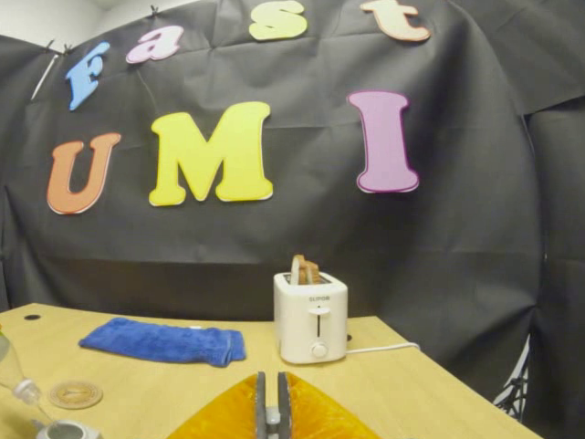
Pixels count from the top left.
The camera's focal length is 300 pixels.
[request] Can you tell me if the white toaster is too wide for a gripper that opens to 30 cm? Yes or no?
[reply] no
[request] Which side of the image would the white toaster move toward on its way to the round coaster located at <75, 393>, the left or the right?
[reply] left
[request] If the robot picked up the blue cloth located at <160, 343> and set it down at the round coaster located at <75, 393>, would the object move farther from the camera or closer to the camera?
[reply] closer
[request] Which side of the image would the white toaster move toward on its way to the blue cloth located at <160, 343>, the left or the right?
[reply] left
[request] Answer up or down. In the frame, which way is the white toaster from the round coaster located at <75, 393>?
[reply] up
